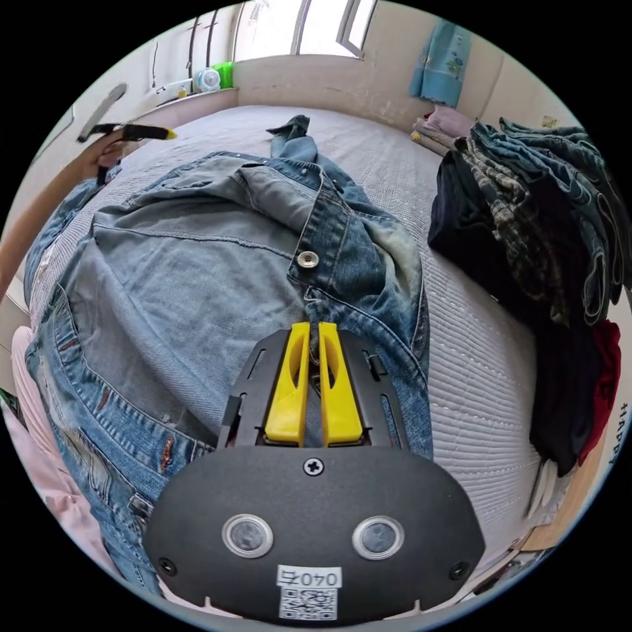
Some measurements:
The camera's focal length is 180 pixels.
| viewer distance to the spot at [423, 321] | 15.2 cm |
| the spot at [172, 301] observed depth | 14.6 cm |
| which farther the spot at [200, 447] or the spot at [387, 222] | the spot at [387, 222] |
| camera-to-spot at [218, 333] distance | 14.3 cm |
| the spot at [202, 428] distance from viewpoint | 10.9 cm |
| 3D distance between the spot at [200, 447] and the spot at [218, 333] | 9.3 cm |
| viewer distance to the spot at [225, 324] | 14.8 cm |
